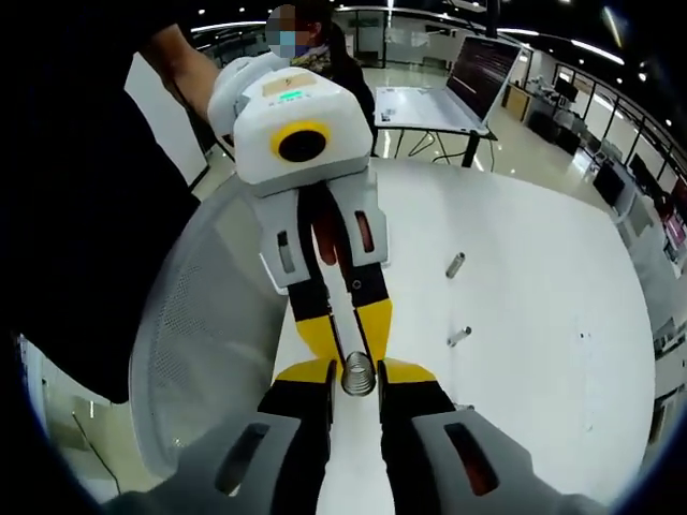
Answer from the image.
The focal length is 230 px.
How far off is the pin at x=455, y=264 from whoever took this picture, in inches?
~12.8 in.
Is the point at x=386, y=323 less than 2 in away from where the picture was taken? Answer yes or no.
No.
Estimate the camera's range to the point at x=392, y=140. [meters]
~2.071 m.
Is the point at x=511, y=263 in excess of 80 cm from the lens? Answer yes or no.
No.
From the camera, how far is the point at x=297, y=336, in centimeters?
~31.4 cm.
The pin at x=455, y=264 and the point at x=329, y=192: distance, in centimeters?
~25.9 cm.
